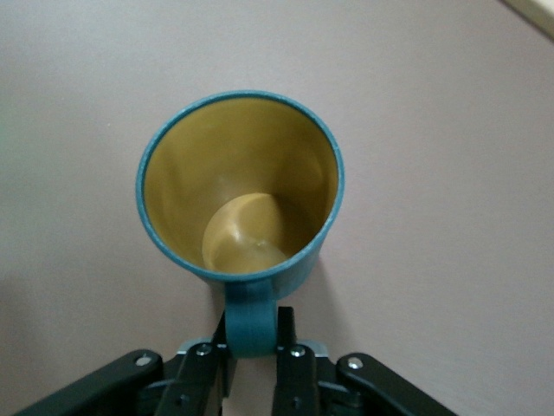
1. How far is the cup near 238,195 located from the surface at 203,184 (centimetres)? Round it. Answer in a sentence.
The 3D distance between the cup near 238,195 and the surface at 203,184 comes to 4 cm.
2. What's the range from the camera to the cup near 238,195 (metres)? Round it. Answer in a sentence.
The cup near 238,195 lies at roughly 0.21 m from the camera.
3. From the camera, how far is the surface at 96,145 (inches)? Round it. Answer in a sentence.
From the viewpoint of this photo, the surface at 96,145 is 11 in away.
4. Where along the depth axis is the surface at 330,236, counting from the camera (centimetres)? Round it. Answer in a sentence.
In this image, the depth of the surface at 330,236 is roughly 23 cm.
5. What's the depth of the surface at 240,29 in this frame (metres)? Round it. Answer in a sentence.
The range from the camera to the surface at 240,29 is 0.32 m.
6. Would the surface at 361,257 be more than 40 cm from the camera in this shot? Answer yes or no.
no
